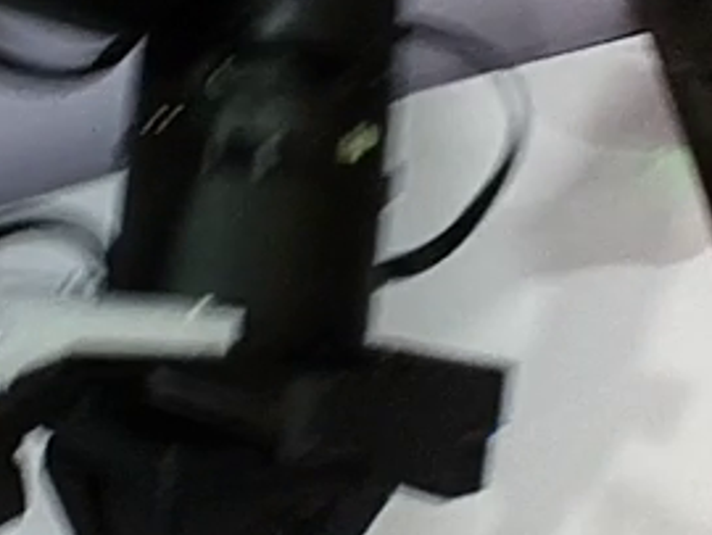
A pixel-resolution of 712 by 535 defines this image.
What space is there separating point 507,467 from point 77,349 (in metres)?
0.355

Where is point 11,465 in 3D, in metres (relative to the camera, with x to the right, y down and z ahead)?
(-0.054, 0.032, 0.135)

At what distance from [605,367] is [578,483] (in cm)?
7.0

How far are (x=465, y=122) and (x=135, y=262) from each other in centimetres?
51.7

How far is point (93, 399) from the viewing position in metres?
0.167

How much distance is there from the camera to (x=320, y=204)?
168mm

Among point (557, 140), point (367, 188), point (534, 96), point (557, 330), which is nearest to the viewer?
point (367, 188)

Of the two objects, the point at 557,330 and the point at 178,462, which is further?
the point at 557,330

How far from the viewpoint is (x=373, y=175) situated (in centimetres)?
17.7

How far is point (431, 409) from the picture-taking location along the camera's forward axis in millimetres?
164

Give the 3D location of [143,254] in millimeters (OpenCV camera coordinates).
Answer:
(-40, -2, 170)

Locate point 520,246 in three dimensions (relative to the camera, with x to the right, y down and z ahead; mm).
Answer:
(102, -13, 558)

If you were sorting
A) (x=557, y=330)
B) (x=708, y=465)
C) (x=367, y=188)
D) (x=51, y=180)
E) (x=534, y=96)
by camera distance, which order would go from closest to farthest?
(x=367, y=188)
(x=708, y=465)
(x=557, y=330)
(x=534, y=96)
(x=51, y=180)

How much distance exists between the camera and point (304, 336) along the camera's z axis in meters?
0.169

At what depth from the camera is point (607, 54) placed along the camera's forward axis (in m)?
0.652

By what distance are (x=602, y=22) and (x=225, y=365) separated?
64.7 centimetres

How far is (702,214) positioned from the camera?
518 mm

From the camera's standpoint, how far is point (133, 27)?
15.0cm

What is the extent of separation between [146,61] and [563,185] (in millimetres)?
440

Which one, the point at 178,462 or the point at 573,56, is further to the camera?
the point at 573,56

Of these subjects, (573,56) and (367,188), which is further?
(573,56)

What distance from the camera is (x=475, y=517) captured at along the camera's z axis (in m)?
0.444

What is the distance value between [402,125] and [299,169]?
0.531m
